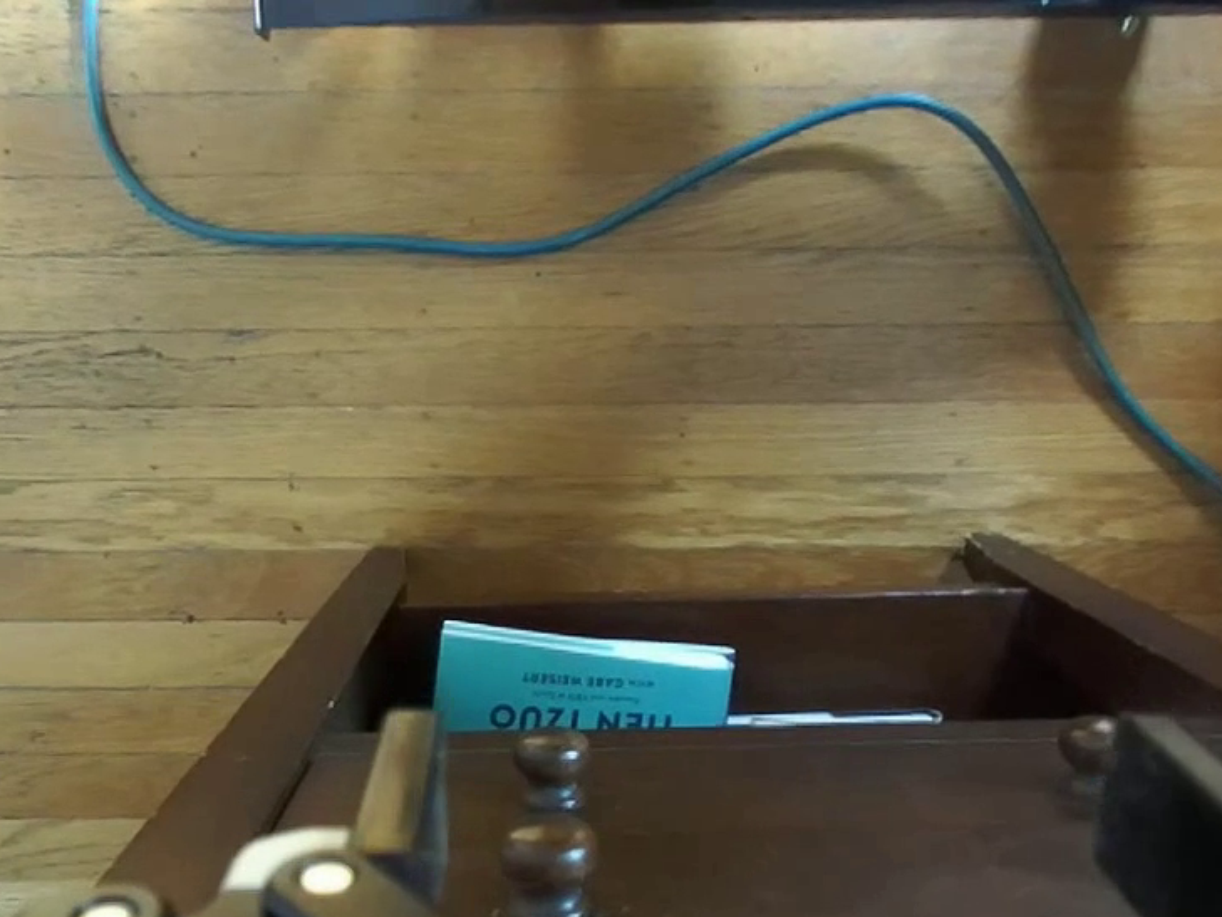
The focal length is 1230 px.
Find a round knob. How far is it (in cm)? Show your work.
Location: (547, 860)
Edges: (502, 871), (589, 871)
Apparent size = 589 - 502 = 87 px
Real size ≈ 2.3 cm
Distance from the camera = focal length · real size / apparent size = 1230 · 2.3 / 87 = 32.5 cm
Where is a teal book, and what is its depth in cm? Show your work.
Location: (523, 681)
Edges: (437, 674), (727, 702)
Apparent size = √((727 - 437)² + (702 - 674)²) = 291 px
Real size ≈ 16.1 cm
Distance from the camera = focal length · real size / apparent size = 1230 · 16.1 / 291 = 68.1 cm
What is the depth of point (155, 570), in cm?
91.7
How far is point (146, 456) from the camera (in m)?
0.898
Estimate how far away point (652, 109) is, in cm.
83.4
